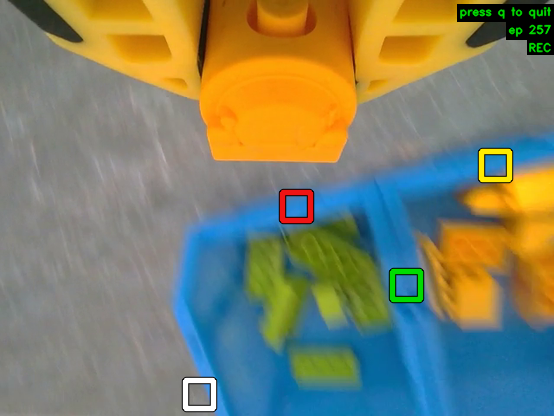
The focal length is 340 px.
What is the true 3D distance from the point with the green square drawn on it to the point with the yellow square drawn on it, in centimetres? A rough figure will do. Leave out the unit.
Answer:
11
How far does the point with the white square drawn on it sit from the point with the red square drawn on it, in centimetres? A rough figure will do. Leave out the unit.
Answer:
28
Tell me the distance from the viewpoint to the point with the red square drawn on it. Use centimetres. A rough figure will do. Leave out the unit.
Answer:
26
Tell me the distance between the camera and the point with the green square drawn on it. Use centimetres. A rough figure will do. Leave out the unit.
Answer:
20
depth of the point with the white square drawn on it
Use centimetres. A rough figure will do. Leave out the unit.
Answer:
39
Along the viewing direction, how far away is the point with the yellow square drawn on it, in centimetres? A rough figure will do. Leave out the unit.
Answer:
23
